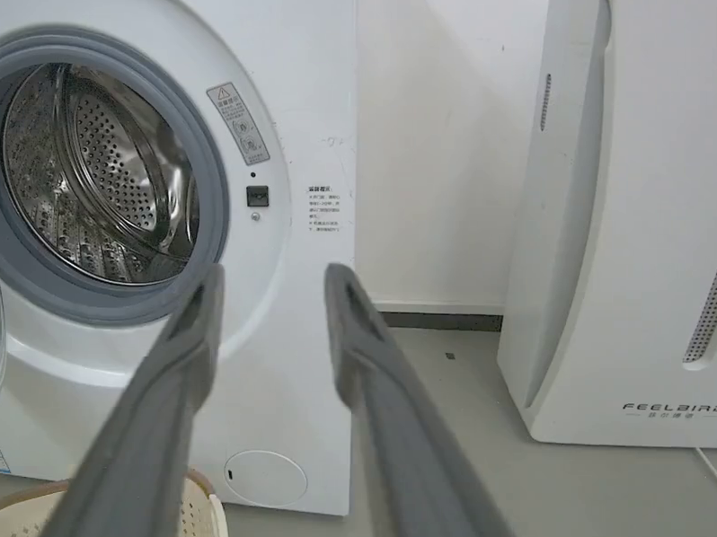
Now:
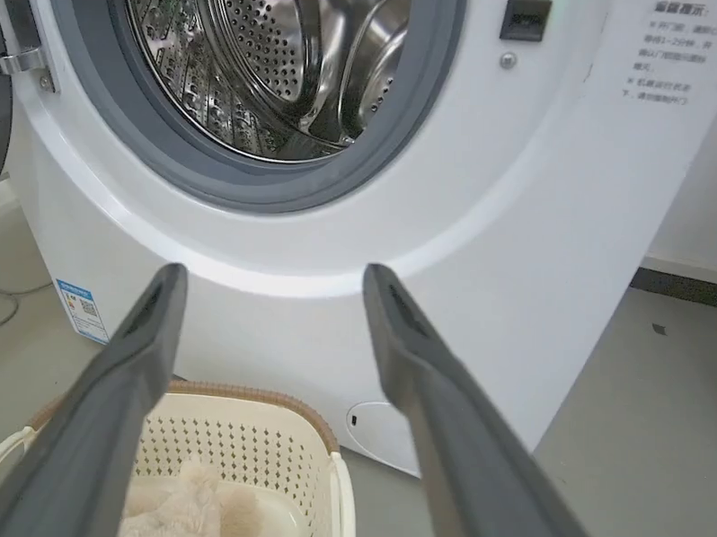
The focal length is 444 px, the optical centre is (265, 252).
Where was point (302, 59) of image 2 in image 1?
[153, 198]
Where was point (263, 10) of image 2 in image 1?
[117, 165]
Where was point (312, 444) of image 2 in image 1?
[197, 499]
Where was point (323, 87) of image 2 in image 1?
[173, 215]
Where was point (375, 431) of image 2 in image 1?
[249, 477]
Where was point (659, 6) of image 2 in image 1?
[310, 189]
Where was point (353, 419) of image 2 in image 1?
[229, 474]
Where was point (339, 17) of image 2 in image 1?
[176, 169]
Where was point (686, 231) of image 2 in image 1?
[447, 282]
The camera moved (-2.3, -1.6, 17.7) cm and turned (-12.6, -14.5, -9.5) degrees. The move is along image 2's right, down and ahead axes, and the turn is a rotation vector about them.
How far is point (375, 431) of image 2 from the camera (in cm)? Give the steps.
Match in image 1: (249, 477)
Lens distortion: small
Corrected for the turn = (249, 477) rotated by (12.6, 14.5, 9.5) degrees = (332, 371)
Shift in y = 371 - 431 = -60 px
Pixels from centre = 371 - 252 = 119 px
Depth = (focal length * move down - pixels from centre * move ahead) / shift = (444 * (-1.6) - 119 * 17.7) / (-60) = (-710.4 - 2106.3) / (-60) = -2816.7 / (-60) = 46.9 cm
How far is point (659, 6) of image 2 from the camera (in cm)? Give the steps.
Match in image 1: (310, 189)
Lens distortion: too large to triangulate
Estimated depth: about 19.8 cm
